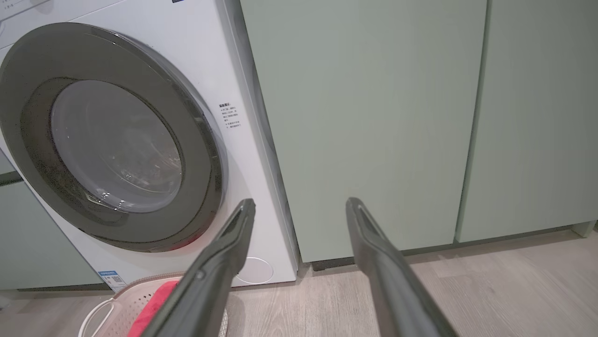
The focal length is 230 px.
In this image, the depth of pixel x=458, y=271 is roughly 63.4 cm.
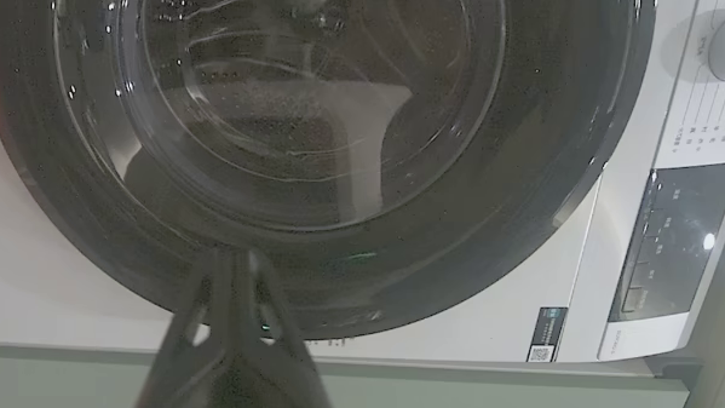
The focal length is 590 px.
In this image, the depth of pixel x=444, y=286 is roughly 53.0 cm.
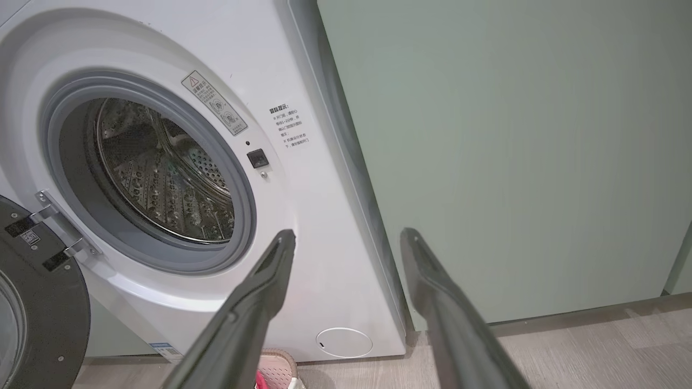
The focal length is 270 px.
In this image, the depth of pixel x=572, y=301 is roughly 43.2 cm.
